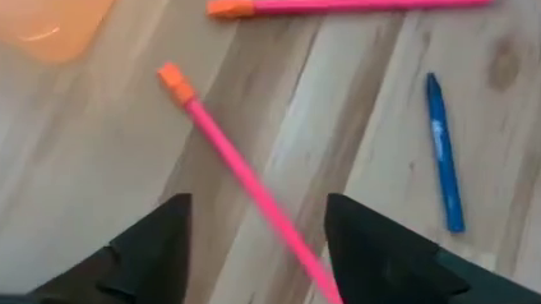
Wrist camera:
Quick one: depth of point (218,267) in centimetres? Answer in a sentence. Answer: I'd say 20.5 centimeters.
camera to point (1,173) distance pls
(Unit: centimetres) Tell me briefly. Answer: About 19.7 centimeters.
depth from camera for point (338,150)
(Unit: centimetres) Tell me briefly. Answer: Around 22.8 centimeters.
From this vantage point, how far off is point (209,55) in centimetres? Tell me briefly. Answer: Roughly 22.7 centimeters from the viewpoint.
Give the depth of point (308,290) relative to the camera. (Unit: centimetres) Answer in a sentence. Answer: I'd say 21.0 centimeters.
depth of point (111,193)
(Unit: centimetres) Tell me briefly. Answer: 20.4 centimeters.
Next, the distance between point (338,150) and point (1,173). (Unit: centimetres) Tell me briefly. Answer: Looks like 17.6 centimeters.
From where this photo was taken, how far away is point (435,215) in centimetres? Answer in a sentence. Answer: That's 22.8 centimeters.
